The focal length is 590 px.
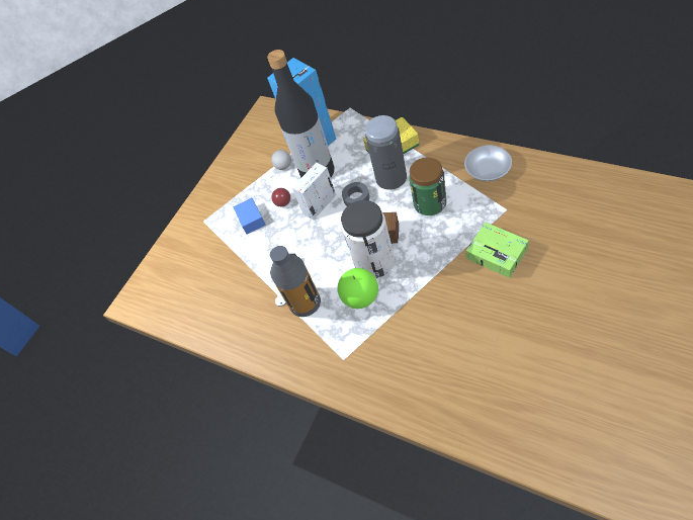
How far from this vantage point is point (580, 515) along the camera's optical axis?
5.401 feet

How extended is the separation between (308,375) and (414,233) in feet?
1.113

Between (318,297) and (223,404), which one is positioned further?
(223,404)

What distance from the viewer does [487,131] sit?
2503 mm

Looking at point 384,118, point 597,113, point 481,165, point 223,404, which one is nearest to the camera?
point 384,118

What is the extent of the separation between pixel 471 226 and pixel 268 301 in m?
0.410

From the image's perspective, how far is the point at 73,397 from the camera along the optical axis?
219.2cm

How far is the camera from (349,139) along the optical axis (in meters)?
1.301

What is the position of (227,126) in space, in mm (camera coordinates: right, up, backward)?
(-572, 638, -2843)

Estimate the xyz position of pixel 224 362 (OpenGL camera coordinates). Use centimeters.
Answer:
(-21.9, -18.4, -105.8)

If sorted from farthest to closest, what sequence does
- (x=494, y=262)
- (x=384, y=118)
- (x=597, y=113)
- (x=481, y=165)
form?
(x=597, y=113) → (x=481, y=165) → (x=384, y=118) → (x=494, y=262)

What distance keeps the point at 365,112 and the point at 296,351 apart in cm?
187.6

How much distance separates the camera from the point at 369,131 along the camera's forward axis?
3.572ft

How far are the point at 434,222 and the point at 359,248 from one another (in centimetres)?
20.3

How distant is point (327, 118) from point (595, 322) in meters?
0.671

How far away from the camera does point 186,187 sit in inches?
105.20

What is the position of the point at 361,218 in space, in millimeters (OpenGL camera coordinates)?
(25, 70, -986)

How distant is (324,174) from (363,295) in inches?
10.92

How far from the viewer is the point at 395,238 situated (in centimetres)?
111.0

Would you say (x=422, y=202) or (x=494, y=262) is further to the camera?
(x=422, y=202)

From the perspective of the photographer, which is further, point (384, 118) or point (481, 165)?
point (481, 165)

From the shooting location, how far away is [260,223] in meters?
1.201

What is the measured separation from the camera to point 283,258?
0.949 m
